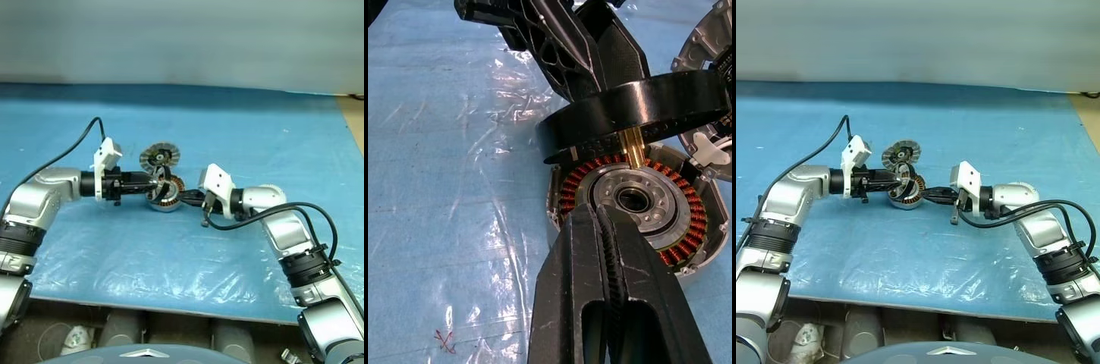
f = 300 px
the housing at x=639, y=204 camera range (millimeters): 149
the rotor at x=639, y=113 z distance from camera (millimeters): 90
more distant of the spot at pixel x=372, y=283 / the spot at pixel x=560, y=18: spot at pixel x=372, y=283
